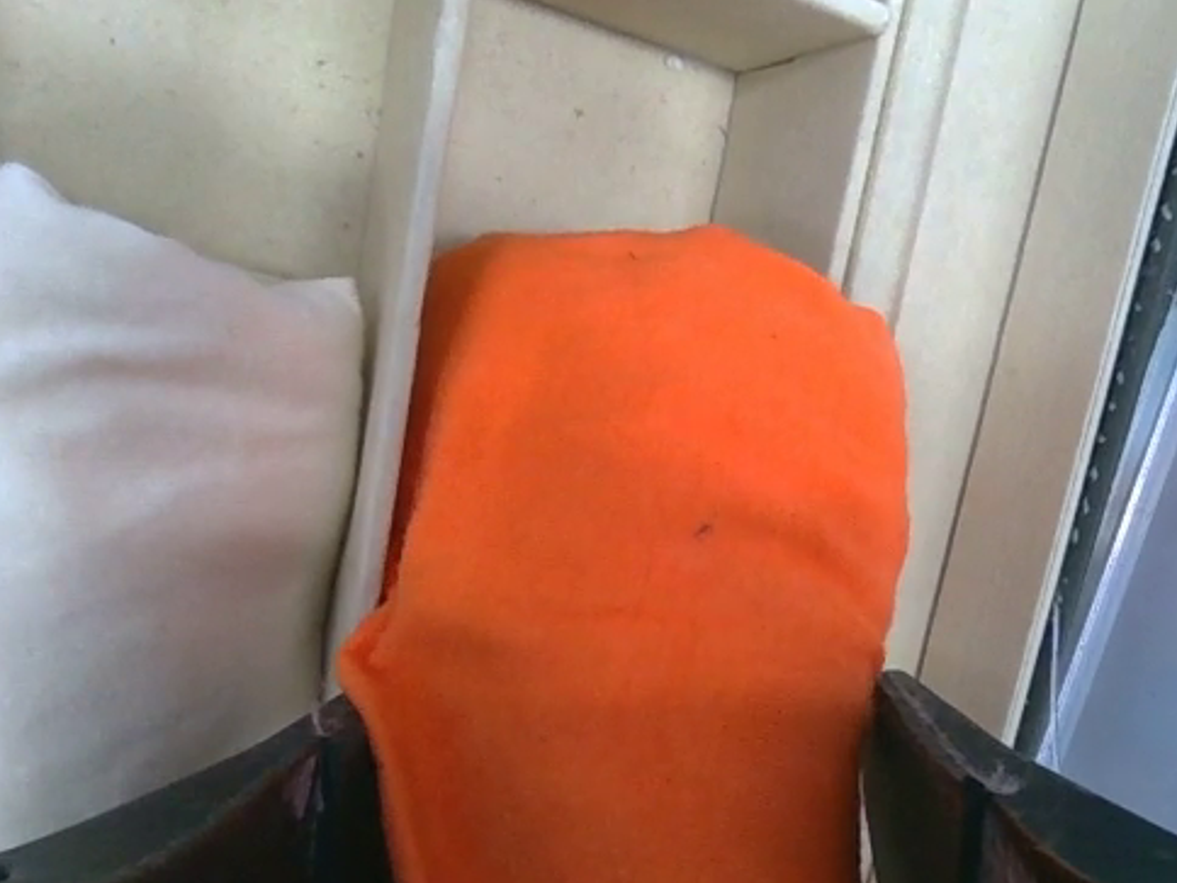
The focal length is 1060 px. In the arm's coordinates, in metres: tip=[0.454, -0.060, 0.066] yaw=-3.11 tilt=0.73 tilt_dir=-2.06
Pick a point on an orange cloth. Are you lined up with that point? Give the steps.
Orange cloth: pixel (616, 653)
Going straight down, the gripper lands at: (637, 690)
Gap right in the image ≈ -0.012 m
Gap up in the image ≈ 0.014 m
Image right, in the arm's axes = (cos(yaw), sin(yaw)) = (cos(-3.11), sin(-3.11)) = (-1.000, -0.032)
Image up, in the arm's axes = (-sin(yaw), cos(yaw)) = (0.032, -1.000)
Move = gap right × image right + gap up × image up = -0.012 × (-1.000, -0.032) + 0.014 × (0.032, -1.000) = (0.012, -0.014) m
Target = tip + move = (0.454, -0.060) + (0.012, -0.014) = (0.466, -0.074) m
Distance to move = √(0.012² + (-0.014)²) = 0.018 m
Lined up (within 0.02 m)? 0.018 < 0.02, so yes
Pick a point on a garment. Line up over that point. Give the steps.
Garment: pixel (100, 395)
Going straight down, the gripper lands at: (637, 690)
Gap right in the image ≈ -0.062 m
Gap up in the image ≈ 0.043 m
Image right, in the arm's axes = (cos(yaw), sin(yaw)) = (cos(-3.11), sin(-3.11)) = (-1.000, -0.032)
Image up, in the arm's axes = (-sin(yaw), cos(yaw)) = (0.032, -1.000)
Move = gap right × image right + gap up × image up = -0.062 × (-1.000, -0.032) + 0.043 × (0.032, -1.000) = (0.063, -0.041) m
Target = tip + move = (0.454, -0.060) + (0.063, -0.041) = (0.517, -0.101) m
Distance to move = √(0.063² + (-0.041)²) = 0.075 m
Lined up to begin with (within 0.02 m)? 0.075 ≥ 0.02, so no
